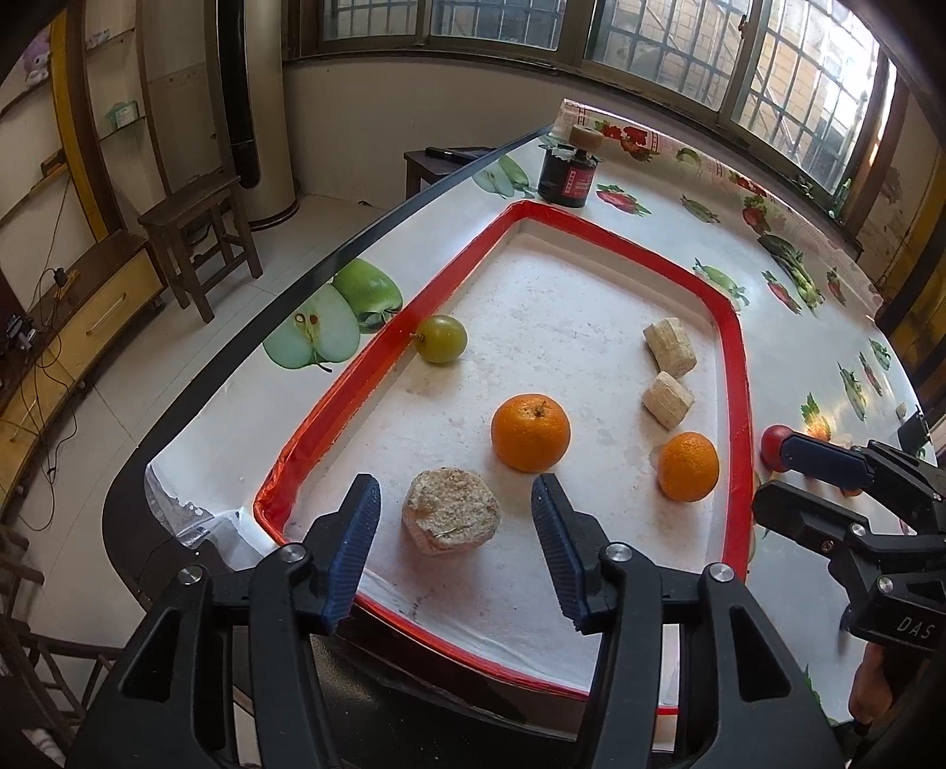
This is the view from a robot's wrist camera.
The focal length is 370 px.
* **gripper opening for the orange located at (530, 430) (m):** 0.035
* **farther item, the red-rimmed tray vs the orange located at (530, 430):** red-rimmed tray
